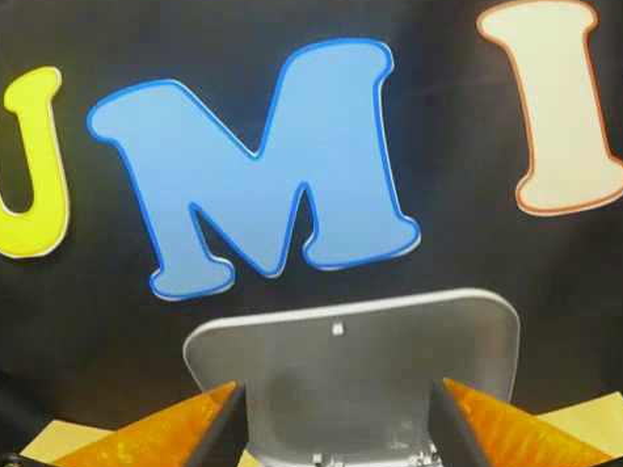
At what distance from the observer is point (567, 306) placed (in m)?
0.499

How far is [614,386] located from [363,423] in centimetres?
58.0

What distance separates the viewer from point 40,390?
0.626 meters

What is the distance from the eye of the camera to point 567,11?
38.8 centimetres

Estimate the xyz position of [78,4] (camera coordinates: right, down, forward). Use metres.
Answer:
(-0.327, -0.343, 0.426)

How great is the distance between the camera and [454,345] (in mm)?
205

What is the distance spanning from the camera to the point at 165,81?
0.447 meters

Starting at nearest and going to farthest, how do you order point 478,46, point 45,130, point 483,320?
point 483,320, point 478,46, point 45,130

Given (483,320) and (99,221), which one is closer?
(483,320)

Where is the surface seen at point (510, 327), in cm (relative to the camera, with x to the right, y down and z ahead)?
(10.3, 5.7, 19.8)

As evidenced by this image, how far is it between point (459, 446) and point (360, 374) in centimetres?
11.7

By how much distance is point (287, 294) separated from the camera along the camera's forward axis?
0.515 meters

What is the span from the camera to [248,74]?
1.444 ft

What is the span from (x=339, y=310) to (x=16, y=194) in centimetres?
56.5

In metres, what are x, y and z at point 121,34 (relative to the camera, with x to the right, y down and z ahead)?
(-0.245, -0.277, 0.435)

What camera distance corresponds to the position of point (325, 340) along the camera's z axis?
0.688 ft

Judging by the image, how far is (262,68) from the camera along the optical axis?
438 mm

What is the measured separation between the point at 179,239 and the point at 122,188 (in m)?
0.105

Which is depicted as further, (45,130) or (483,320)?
(45,130)

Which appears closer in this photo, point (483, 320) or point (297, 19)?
point (483, 320)

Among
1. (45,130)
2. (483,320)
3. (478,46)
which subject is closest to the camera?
(483,320)

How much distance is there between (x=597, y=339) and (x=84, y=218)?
0.765m

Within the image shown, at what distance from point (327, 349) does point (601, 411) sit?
641mm
